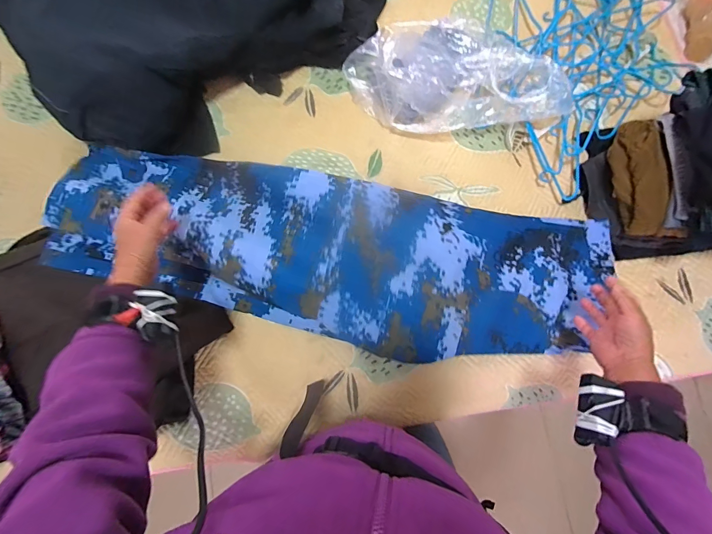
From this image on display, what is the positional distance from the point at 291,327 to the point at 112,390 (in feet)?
1.058

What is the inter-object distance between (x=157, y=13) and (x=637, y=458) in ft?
3.096

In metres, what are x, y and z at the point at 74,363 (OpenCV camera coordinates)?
(-0.287, 0.098, 0.363)

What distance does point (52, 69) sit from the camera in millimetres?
656

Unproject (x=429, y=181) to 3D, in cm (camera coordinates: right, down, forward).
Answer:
(15.2, -17.5, 73.3)

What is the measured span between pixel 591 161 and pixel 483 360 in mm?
448

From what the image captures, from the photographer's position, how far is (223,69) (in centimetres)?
70.5

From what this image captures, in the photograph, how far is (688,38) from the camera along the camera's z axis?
800 mm

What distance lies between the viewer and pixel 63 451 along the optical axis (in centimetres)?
29.9

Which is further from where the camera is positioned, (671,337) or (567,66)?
(567,66)

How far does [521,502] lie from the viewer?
1.229 m

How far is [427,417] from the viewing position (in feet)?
2.151

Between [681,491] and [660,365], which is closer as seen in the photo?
[681,491]

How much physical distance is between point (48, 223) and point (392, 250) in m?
0.608

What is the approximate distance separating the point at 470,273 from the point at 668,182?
0.363 m

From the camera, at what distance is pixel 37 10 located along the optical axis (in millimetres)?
653

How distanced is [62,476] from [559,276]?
704 millimetres

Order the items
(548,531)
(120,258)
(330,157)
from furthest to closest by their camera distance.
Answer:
(548,531)
(330,157)
(120,258)

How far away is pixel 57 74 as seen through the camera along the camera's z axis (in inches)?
25.87

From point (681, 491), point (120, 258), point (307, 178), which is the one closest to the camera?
point (681, 491)

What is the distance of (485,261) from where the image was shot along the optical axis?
2.064ft

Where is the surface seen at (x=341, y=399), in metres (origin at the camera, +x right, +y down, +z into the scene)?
(-0.025, 0.234, 0.629)
